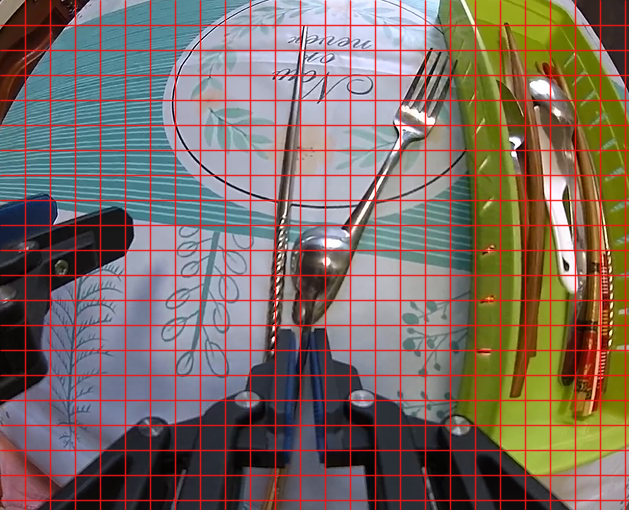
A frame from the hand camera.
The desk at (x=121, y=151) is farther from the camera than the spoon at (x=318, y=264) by 3cm.
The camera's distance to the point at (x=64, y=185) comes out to 16cm.
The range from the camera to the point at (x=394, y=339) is 13cm.
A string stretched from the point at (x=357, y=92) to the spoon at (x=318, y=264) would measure 10cm.
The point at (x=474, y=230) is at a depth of 13cm.
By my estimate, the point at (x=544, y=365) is 12cm from the camera.
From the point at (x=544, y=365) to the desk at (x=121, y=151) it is 27cm.
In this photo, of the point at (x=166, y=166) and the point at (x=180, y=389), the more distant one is the point at (x=166, y=166).
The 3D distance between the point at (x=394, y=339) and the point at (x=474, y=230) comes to 6cm.
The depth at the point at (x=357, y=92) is 16cm.
